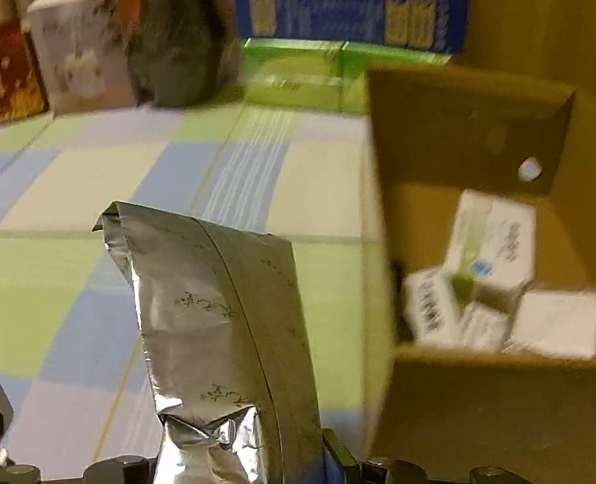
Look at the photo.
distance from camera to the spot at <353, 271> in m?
0.399
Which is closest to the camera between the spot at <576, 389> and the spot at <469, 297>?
spot at <576, 389>
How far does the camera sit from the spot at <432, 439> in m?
0.201
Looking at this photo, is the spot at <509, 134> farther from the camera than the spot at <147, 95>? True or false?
False.
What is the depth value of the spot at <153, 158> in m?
0.548
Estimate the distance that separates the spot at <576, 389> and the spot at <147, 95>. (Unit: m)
0.643
